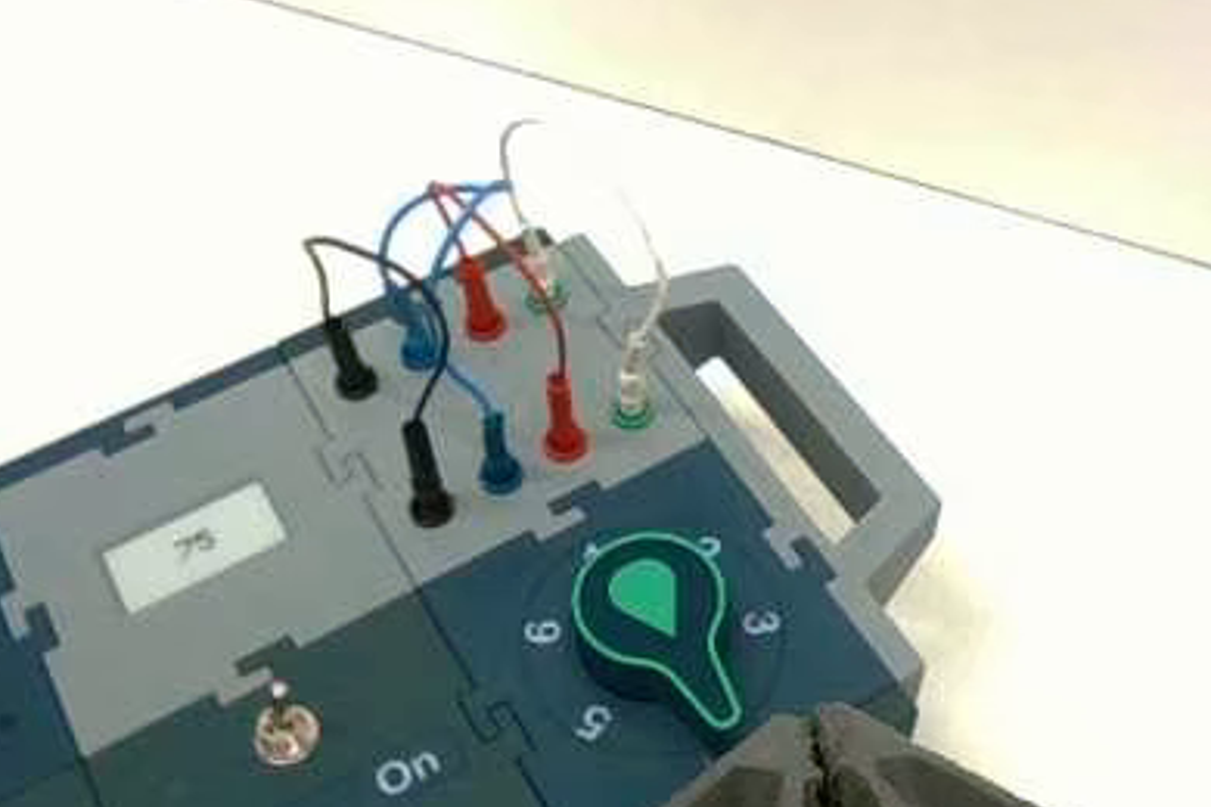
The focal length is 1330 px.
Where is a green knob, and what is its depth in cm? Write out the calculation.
Location: (659, 628)
Endpoints: (580, 649), (734, 629)
Size in the image = √((734 - 580)² + (649 - 629)²) = 155 px
True size ≈ 4.1 cm
Depth = focal length × true size / size in the image = 1330 × 4.1 / 155 = 35.2 cm
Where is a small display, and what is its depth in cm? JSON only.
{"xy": [194, 541], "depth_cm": 38.9}
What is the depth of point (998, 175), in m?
0.561
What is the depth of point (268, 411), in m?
0.414
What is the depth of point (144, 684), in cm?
36.4
